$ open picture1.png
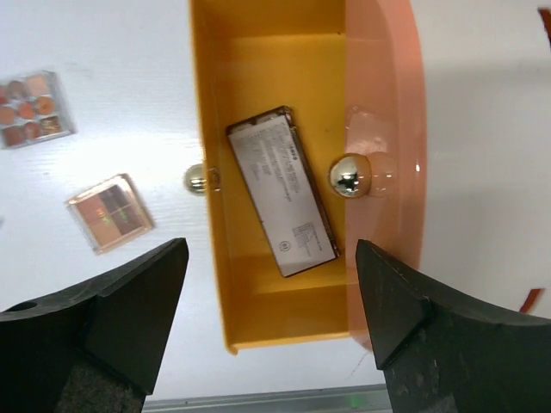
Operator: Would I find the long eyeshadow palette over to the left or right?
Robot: left
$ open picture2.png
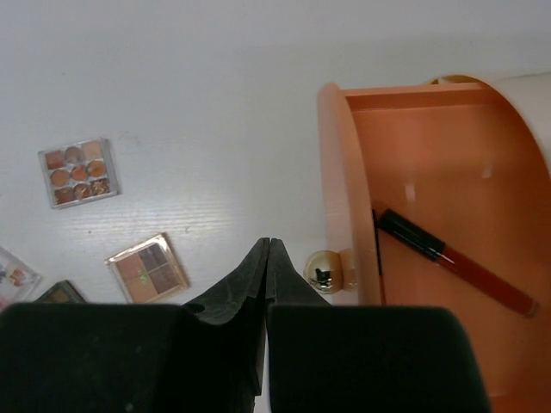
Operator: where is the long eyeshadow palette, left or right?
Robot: left
